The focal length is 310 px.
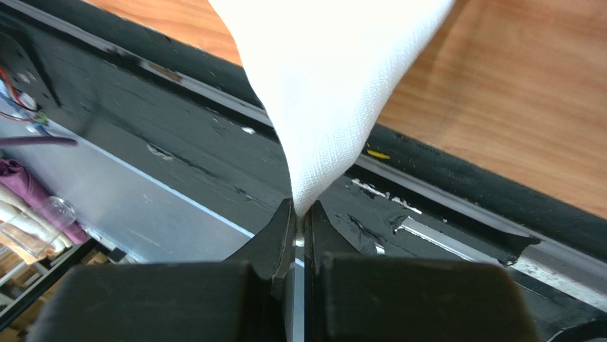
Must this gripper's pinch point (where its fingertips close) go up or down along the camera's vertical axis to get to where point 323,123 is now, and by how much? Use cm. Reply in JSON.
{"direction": "up", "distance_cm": 3.6}

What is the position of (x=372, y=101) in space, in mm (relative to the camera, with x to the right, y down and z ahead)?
(28, -26, 118)

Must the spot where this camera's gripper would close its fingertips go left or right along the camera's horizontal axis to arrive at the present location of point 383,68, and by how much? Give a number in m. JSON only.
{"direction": "right", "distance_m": 0.032}

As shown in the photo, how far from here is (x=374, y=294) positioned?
32 mm

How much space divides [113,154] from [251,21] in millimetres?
246

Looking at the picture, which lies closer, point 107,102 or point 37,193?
point 107,102

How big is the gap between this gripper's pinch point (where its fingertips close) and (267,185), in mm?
69

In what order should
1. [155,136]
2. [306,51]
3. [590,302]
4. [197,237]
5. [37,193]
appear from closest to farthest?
[306,51] → [590,302] → [155,136] → [197,237] → [37,193]

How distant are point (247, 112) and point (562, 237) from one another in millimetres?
179

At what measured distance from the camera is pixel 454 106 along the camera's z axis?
0.12m

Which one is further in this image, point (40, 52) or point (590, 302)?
point (40, 52)

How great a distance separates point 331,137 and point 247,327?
0.306ft

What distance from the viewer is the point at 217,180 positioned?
9.47 inches

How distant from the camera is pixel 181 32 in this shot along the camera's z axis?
16.3 centimetres

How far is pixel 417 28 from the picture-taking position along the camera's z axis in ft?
0.34

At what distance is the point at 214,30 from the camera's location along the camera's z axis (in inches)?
5.97

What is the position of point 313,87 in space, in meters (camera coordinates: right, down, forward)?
(0.006, -0.034, 0.126)

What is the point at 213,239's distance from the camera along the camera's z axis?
32.8 cm

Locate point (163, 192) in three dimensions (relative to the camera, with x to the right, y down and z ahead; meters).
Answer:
(-0.138, 0.023, 0.310)

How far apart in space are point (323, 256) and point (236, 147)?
0.453 ft

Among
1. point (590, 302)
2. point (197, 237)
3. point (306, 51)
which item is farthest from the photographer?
point (197, 237)

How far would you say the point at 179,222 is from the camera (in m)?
0.34

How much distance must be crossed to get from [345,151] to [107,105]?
22.4cm

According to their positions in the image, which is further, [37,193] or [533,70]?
[37,193]

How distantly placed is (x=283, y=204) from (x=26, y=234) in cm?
71.3

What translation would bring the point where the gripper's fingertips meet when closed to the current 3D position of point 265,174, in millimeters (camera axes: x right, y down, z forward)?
(-22, -14, 57)

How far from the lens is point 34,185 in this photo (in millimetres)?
568
